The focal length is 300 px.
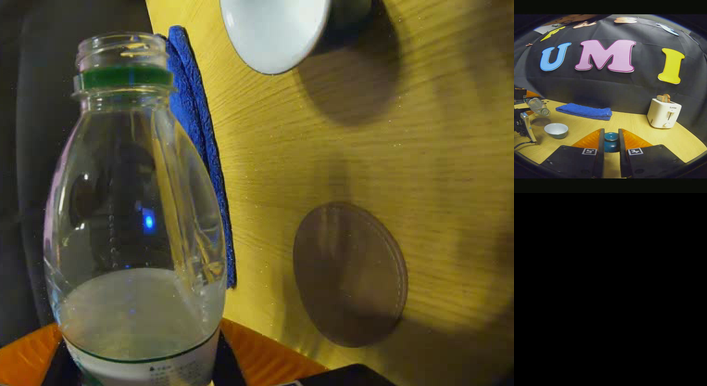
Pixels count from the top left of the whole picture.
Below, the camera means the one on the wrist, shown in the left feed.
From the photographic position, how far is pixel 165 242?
0.081 m

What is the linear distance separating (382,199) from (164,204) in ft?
0.327

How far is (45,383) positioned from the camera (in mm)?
62

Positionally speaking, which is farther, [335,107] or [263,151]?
[263,151]

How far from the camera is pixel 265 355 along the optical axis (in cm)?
10.5

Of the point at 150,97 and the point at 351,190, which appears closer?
the point at 150,97

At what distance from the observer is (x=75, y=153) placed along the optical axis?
0.075 m

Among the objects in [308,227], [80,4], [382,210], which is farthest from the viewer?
[80,4]

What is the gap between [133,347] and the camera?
7.7cm

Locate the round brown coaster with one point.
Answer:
(348, 273)

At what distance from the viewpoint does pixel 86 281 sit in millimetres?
74

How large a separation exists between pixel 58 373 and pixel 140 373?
0.105ft

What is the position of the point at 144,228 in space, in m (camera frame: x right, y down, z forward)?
(-0.030, 0.011, 0.078)

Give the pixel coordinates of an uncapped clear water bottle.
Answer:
(137, 233)

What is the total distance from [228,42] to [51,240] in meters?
0.232

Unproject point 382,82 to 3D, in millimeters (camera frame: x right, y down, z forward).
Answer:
(59, -50, 113)

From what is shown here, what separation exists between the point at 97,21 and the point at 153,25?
10.3 centimetres

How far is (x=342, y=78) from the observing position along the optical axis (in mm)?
135

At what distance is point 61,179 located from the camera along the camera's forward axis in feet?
0.245
